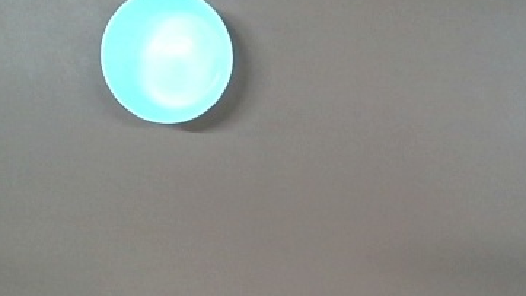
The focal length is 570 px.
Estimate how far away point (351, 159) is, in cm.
56.1
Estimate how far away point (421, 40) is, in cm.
54.4
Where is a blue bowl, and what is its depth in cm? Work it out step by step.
Pixel: (166, 57)
Edge pixels: (101, 56), (233, 56)
Apparent span = 233 - 101 = 132 px
True span ≈ 12.1 cm
Distance from the camera = focal length × true span / apparent span = 570 × 12.1 / 132 = 52.2 cm
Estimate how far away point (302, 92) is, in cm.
55.3
